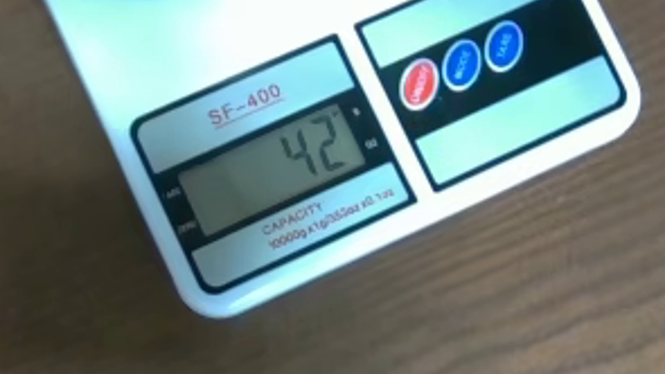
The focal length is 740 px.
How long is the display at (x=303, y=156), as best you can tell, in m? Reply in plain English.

The actual length of the display at (x=303, y=156) is close to 0.051 meters.

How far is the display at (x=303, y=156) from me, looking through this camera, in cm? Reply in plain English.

The distance from the camera to the display at (x=303, y=156) is 21.2 centimeters.

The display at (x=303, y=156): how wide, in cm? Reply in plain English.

The width across the display at (x=303, y=156) works out to 2.0 centimeters.

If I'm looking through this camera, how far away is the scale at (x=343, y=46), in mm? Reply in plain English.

The scale at (x=343, y=46) is at a depth of 216 millimeters.

